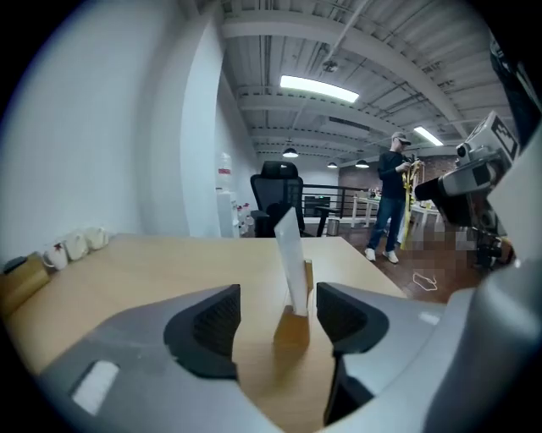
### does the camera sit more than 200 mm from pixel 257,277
yes

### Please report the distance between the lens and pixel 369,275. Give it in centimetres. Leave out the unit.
23.1

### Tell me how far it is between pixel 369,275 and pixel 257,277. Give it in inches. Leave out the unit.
9.6

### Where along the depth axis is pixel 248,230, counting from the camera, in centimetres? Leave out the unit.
285.0

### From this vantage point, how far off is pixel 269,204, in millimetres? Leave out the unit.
1109

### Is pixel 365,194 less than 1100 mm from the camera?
no

